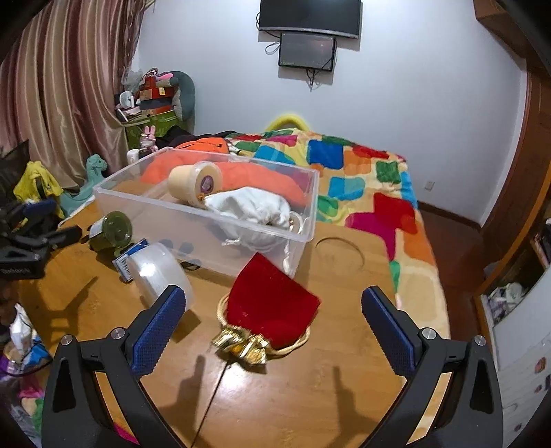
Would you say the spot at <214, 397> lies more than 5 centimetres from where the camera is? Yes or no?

Yes.

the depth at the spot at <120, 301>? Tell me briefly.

Roughly 16.6 centimetres.

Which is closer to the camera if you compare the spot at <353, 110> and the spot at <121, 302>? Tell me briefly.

The closer one is the spot at <121, 302>.

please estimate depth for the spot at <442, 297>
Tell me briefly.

The camera is 34.7 centimetres from the spot at <442, 297>.

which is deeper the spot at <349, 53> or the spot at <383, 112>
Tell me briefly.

the spot at <383, 112>

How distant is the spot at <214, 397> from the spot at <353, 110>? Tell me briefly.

Straight line: 174.2 centimetres.

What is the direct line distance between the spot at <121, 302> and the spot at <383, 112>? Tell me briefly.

approx 178.7 centimetres

